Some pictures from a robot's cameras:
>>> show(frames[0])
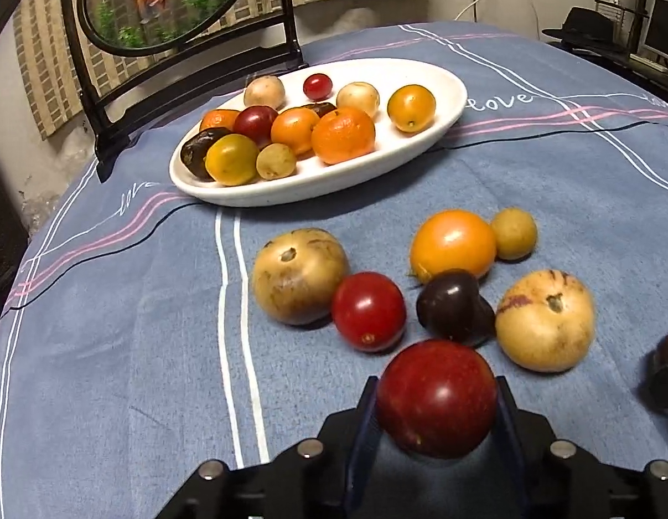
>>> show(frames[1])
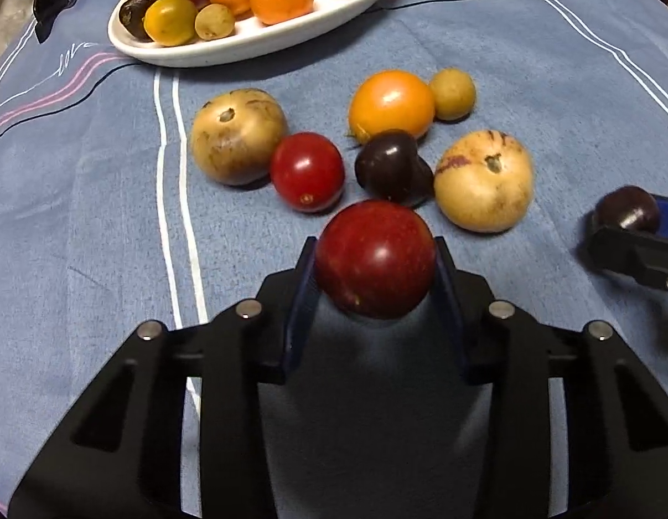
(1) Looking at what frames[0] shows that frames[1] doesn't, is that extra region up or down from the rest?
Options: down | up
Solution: up
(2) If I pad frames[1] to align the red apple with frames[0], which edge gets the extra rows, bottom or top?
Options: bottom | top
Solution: top
